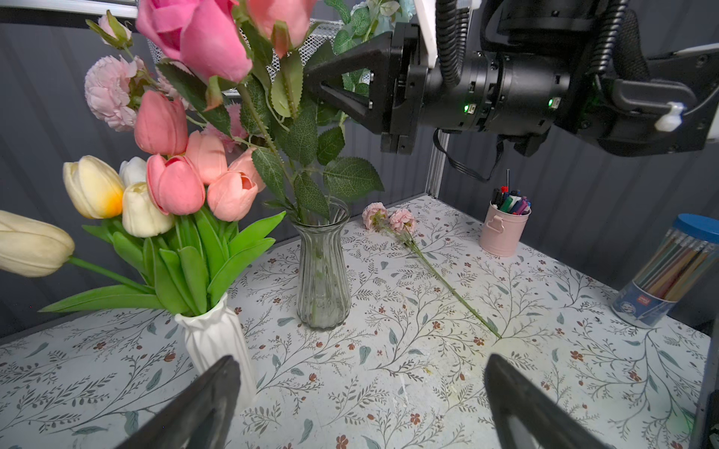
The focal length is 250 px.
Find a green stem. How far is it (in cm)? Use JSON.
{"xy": [73, 259], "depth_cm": 18.6}
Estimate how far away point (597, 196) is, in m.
0.605
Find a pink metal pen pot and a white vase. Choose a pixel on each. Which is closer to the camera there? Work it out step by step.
Pink metal pen pot: at (503, 228), depth ≈ 61.8 cm
White vase: at (213, 331), depth ≈ 27.4 cm
Comparison: 27.4 < 61.8
Closer to the camera: white vase
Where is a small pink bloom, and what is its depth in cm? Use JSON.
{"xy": [176, 186], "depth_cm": 18.6}
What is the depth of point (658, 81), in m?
0.166
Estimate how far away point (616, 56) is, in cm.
16.9
